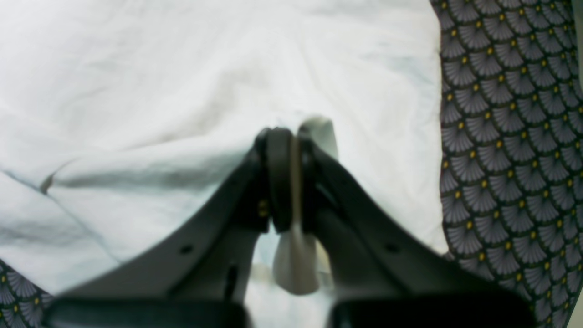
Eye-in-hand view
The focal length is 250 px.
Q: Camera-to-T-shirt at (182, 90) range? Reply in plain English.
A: 218 mm from the camera.
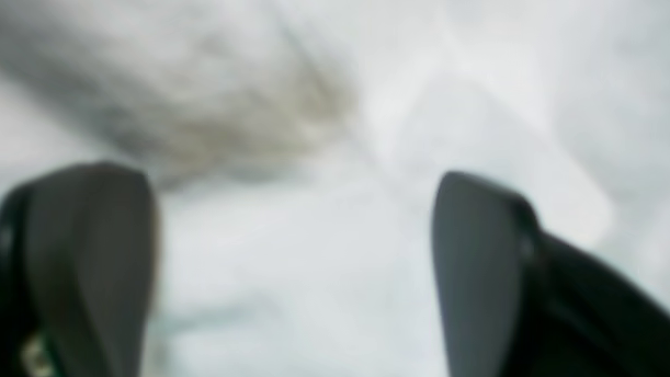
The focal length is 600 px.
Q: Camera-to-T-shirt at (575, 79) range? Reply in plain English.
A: 164 mm from the camera.
